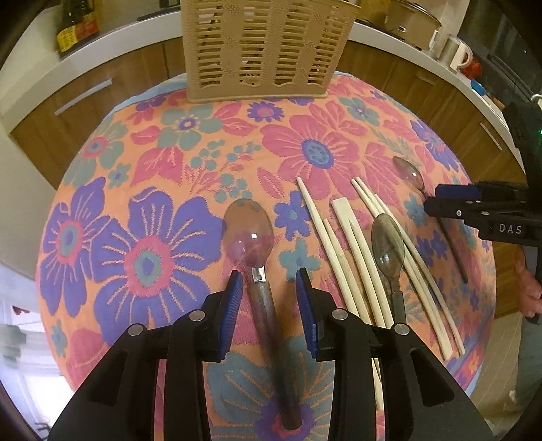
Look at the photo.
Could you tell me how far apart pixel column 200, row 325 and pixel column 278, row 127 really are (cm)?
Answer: 18.8cm
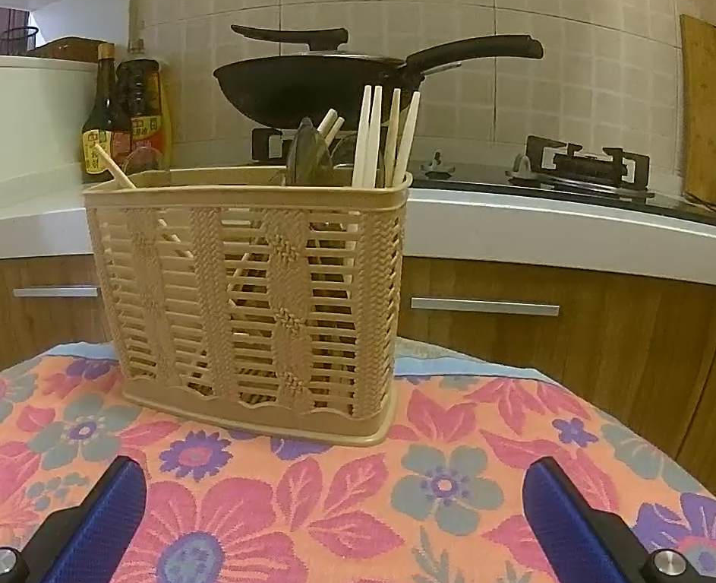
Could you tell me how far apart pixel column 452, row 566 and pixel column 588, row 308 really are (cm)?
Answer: 32.5cm
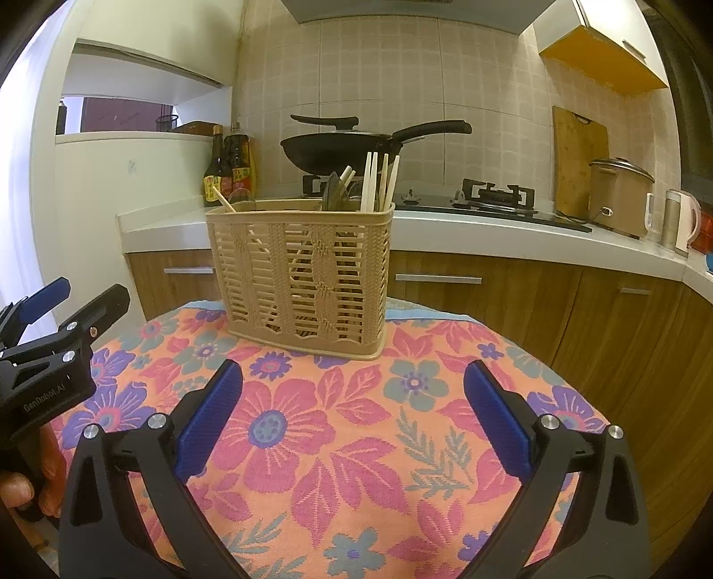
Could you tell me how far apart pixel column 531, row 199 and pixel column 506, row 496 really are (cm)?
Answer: 75.7cm
